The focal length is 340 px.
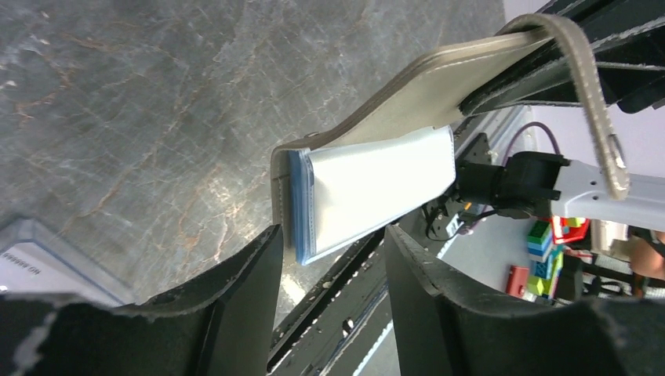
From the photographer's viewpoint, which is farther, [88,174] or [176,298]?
[88,174]

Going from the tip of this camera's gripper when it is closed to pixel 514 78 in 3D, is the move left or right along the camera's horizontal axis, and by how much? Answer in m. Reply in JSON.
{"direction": "right", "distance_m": 0.062}

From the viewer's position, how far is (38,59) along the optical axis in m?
0.205

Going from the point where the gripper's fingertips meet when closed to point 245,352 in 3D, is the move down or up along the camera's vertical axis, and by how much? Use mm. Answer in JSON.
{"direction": "down", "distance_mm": 22}

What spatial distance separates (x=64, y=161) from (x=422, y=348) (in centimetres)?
24.9

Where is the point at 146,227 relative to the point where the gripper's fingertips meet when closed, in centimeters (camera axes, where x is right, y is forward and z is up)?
(-14.5, 10.9, -1.1)

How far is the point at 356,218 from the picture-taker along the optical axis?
15.6 cm

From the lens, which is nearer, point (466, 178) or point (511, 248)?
point (466, 178)

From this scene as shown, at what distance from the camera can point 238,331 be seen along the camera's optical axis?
78 mm

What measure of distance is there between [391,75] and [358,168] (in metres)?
0.304

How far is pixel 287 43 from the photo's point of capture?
317 mm

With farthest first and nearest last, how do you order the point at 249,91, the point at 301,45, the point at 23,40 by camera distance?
the point at 301,45 → the point at 249,91 → the point at 23,40

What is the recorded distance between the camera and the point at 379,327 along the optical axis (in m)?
0.463

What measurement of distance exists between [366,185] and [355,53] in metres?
0.265

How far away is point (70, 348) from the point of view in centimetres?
3.4

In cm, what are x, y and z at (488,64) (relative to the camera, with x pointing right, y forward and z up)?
(4.2, 9.5, 3.5)

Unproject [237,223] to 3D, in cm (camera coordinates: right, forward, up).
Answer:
(-9.1, 30.7, -3.1)

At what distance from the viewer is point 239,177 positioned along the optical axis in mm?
303

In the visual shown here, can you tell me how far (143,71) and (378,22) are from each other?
0.262 metres

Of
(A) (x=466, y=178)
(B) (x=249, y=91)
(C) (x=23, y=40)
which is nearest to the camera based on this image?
(C) (x=23, y=40)

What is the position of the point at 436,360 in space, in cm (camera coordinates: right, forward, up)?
(2.1, 7.1, -3.6)

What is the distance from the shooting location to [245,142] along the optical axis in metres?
0.303

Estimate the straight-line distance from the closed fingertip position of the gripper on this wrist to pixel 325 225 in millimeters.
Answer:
4

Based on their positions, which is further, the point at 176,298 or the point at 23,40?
the point at 23,40

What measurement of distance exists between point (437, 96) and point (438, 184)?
0.287ft

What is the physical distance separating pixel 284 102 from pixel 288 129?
2.6 cm

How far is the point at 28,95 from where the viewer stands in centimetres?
20.5
